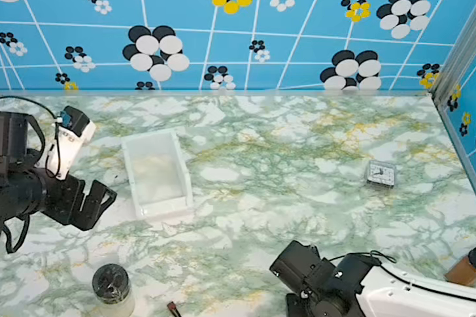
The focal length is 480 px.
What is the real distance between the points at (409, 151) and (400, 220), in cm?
19.7
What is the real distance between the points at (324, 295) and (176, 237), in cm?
38.5
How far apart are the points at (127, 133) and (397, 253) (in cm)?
63.4
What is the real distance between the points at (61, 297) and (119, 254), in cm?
13.3
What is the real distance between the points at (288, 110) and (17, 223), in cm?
68.4
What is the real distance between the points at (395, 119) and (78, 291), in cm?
83.0
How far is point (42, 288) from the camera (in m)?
0.909
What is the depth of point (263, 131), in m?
1.151
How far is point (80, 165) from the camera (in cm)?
108.8
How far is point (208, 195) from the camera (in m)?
1.037
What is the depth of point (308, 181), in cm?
106.1
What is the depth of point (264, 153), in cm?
111.0
